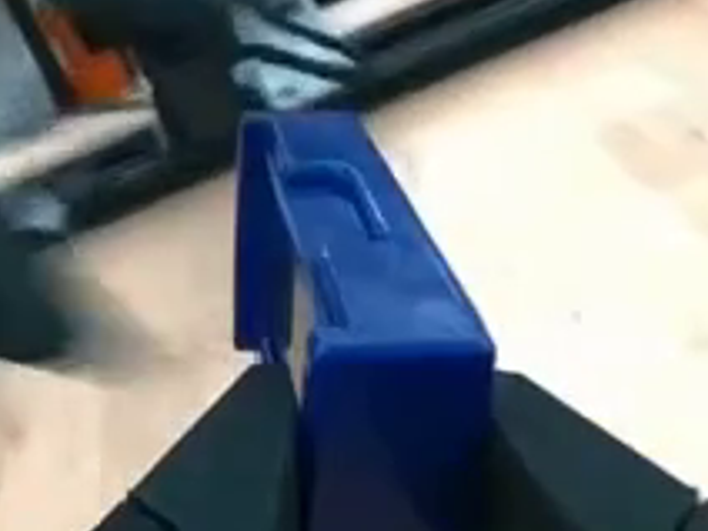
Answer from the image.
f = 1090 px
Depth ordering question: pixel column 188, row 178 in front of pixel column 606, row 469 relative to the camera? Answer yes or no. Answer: no
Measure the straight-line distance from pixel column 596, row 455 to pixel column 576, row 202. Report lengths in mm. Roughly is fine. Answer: approx. 367 millimeters
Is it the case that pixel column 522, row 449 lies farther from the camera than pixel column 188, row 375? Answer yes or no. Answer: no
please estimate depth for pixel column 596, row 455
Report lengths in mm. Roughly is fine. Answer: approx. 85 millimeters
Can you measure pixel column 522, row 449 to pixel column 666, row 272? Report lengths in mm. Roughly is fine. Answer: approx. 317 millimeters
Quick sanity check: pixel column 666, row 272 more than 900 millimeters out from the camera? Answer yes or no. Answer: no
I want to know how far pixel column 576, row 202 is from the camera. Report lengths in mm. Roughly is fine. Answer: approx. 443 millimeters
